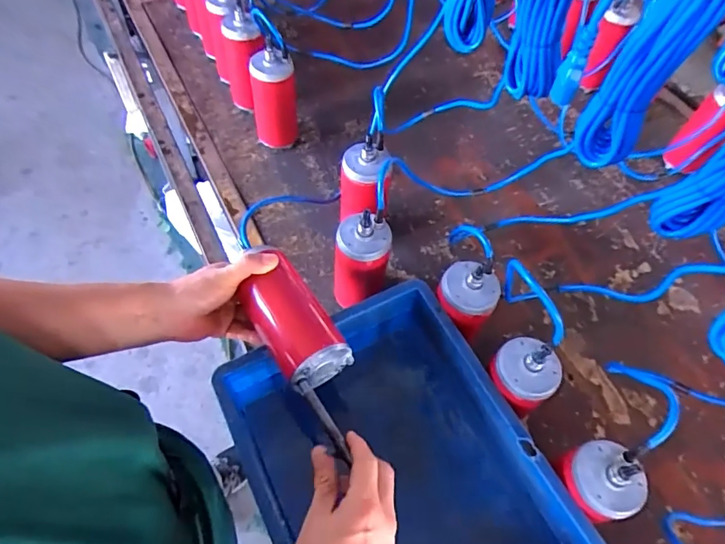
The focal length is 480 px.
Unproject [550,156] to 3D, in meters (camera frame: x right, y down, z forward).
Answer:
(0.274, -0.168, 0.702)

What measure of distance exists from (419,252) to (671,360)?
0.432m

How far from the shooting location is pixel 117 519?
0.334 m

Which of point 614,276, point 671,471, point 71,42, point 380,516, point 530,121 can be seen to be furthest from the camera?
point 71,42

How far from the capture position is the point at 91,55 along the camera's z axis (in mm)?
2052

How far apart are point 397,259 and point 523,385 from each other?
0.337 meters

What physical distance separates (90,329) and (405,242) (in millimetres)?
519

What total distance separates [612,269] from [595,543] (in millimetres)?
486

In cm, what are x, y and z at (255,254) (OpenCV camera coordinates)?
(-12.3, -2.0, 55.1)

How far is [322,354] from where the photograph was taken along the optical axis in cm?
50.0

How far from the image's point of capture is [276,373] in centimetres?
62.5

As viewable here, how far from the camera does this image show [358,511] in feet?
1.332

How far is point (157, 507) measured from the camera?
1.276ft

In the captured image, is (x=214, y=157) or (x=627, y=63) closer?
(x=627, y=63)

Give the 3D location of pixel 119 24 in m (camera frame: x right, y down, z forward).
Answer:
(-0.554, -0.563, 1.096)

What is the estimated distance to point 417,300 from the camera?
649 mm

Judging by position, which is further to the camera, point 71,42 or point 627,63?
point 71,42

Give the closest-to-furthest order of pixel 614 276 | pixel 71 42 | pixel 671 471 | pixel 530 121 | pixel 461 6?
1. pixel 461 6
2. pixel 671 471
3. pixel 614 276
4. pixel 530 121
5. pixel 71 42

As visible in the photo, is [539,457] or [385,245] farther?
[385,245]

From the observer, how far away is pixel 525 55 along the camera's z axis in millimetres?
561

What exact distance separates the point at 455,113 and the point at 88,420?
0.902 metres

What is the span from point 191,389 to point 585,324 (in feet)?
3.789

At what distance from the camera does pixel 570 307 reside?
80.6 centimetres
